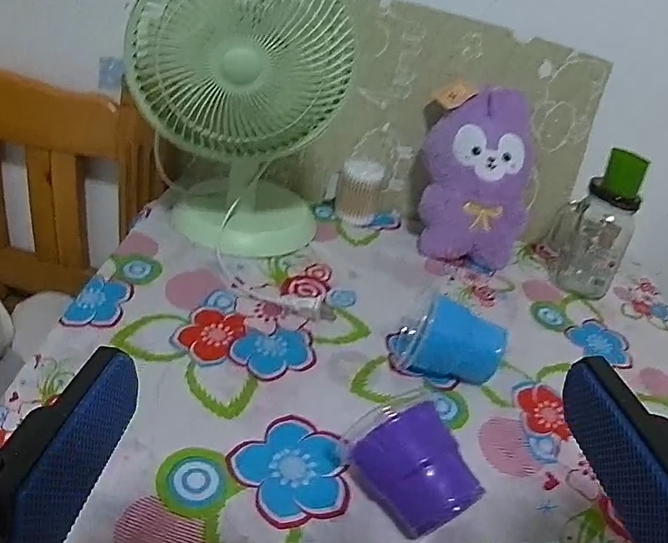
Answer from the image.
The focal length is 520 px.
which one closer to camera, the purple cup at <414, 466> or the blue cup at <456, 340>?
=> The purple cup is closer to the camera.
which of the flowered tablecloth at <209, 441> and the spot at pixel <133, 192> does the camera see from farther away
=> Looks like the spot at pixel <133, 192>.
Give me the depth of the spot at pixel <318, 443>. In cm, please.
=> Estimated at 35.8 cm.
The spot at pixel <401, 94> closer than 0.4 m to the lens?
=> No.
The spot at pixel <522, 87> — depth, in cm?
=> 60.8 cm or so.
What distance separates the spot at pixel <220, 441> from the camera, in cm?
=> That's 34.3 cm.
